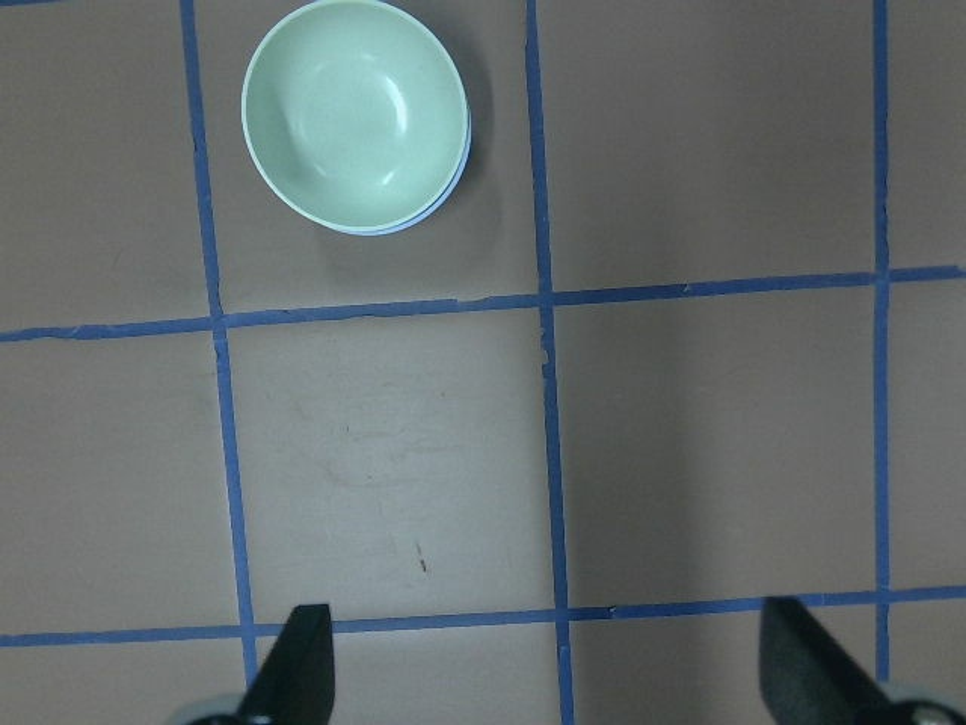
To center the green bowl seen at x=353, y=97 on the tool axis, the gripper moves 10.7 cm to the left and 20.4 cm up.
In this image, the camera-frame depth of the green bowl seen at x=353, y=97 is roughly 48.2 cm.
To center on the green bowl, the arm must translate left.
